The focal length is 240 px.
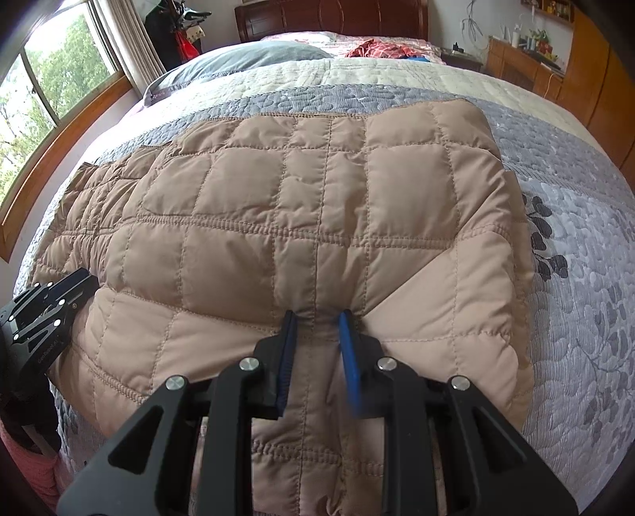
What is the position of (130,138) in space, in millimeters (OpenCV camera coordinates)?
(-389, -251, 343)

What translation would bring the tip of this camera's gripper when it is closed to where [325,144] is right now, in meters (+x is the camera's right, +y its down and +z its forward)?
(0.004, -0.113, 0.019)

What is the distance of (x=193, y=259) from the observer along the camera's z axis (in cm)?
11.9

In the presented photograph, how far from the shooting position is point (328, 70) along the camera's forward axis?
1.058ft

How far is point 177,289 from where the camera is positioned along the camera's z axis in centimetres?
11.8

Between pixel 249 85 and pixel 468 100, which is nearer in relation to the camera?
pixel 468 100

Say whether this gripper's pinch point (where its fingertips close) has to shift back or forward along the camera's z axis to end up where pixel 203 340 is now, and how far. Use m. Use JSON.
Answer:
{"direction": "back", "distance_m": 0.022}

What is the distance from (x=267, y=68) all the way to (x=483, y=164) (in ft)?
1.553

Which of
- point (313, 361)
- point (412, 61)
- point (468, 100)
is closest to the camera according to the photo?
point (313, 361)

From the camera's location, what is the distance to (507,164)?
0.567 feet

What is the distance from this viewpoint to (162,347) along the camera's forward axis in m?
0.104

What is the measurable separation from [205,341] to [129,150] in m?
0.419

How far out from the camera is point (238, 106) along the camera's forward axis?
0.278 m

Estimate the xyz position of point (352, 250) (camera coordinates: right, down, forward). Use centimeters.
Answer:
(1.6, -0.5, 11.6)

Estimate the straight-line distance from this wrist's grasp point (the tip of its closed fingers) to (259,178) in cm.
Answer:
9.3

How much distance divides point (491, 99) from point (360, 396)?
0.425m

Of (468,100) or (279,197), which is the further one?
(468,100)

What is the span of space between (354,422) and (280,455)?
0.035 m

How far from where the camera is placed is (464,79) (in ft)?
0.926

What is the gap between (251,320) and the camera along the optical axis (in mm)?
118

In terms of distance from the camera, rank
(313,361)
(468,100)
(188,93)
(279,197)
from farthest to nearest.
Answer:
(188,93) > (468,100) > (279,197) > (313,361)

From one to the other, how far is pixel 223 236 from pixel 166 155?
0.119 meters

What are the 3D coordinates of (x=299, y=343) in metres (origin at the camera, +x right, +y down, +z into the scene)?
(-0.009, 0.040, 0.112)

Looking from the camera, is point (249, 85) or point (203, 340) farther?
point (249, 85)

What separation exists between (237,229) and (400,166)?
0.312ft

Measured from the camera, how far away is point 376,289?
11.3 cm

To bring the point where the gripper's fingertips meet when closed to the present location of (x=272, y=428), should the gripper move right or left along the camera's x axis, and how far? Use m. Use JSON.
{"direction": "left", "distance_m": 0.021}
